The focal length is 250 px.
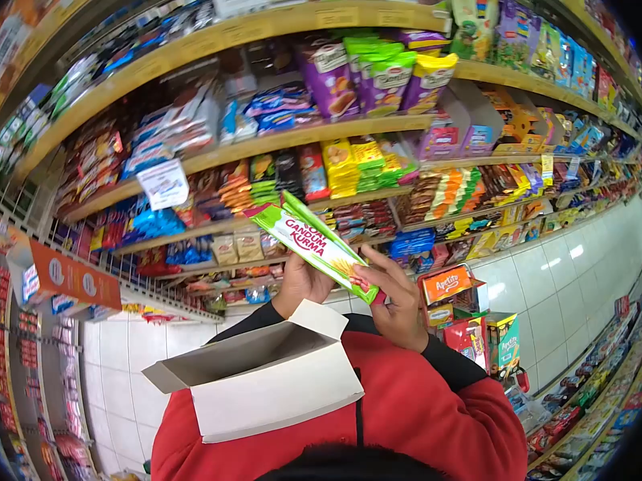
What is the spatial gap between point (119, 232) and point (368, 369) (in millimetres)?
734

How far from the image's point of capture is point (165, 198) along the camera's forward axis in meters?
0.394

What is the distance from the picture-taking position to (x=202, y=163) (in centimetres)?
38.9

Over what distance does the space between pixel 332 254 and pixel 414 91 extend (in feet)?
0.923

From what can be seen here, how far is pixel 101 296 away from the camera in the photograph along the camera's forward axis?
43.2 centimetres

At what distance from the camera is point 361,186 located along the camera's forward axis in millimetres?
526

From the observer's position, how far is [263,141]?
0.383m

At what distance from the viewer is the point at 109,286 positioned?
18.84 inches

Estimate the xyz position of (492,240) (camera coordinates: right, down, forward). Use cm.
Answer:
(95.9, 0.7, 112.8)

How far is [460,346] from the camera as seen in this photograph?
1.904 ft

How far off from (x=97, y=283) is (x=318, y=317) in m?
0.620

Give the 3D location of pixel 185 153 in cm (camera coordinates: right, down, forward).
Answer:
(-23.2, -15.1, 36.0)

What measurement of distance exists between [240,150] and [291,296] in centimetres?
26.0

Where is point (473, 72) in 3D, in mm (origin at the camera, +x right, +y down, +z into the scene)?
(266, -282, 285)

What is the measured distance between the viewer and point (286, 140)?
388 mm

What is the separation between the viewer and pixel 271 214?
0.320 metres

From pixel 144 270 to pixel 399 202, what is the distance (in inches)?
36.02
